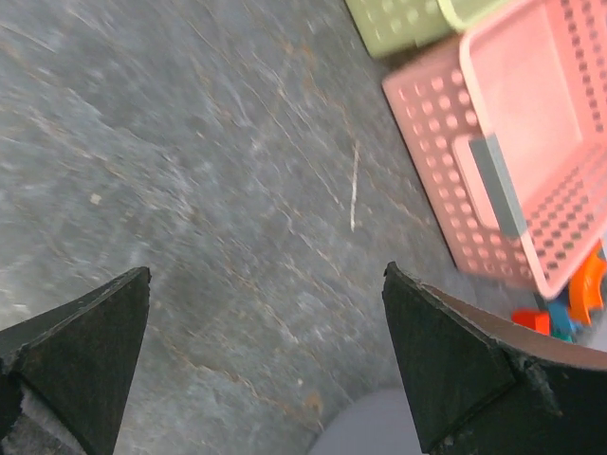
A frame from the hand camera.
From the camera's point of view, is pixel <174, 36> more than 600mm away?
Answer: Nope.
Estimate the camera's range to pixel <160, 121>. Report lengths in millimetres.
Answer: 241
What's the range from the camera to pixel <377, 71>? Report lengths in millimetres.
Answer: 336
How far is pixel <101, 375> from where the picture was taken? Report lengths in millimetres.
Answer: 102
Estimate the distance from the camera to pixel <372, 141>. Report lengths in millimetres.
Answer: 335
Along the viewing direction, how far away is pixel <502, 355>? Report lengths in millimetres.
Answer: 77
From this vantage point, how far off is pixel <228, 281>? Report lengths in millimetres.
Answer: 268
